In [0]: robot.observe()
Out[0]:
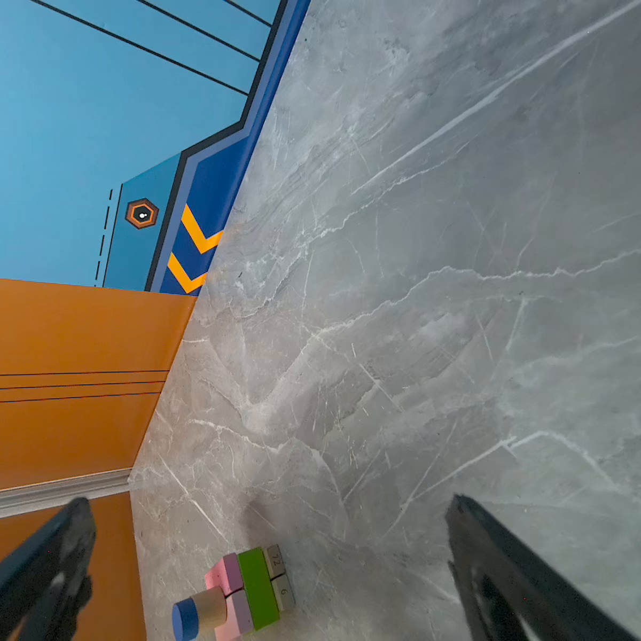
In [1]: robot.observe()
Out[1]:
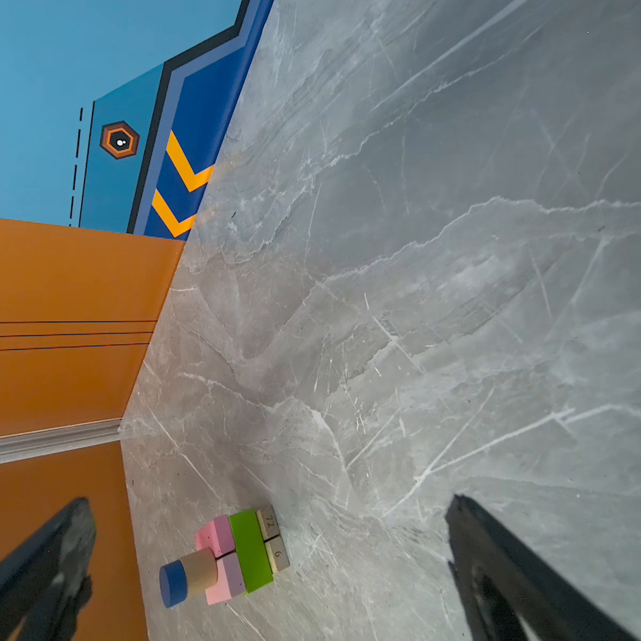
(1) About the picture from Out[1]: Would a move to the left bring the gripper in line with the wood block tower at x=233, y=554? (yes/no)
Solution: yes
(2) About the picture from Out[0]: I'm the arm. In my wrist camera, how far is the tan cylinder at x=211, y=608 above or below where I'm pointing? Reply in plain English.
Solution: Should be 11.9 inches down.
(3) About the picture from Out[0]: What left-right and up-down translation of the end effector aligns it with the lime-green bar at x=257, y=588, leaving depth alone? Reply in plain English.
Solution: 0.4 inches left and 11.9 inches down, then it's aligned.
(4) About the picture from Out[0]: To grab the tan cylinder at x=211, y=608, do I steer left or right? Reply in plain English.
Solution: Confirmed: left.
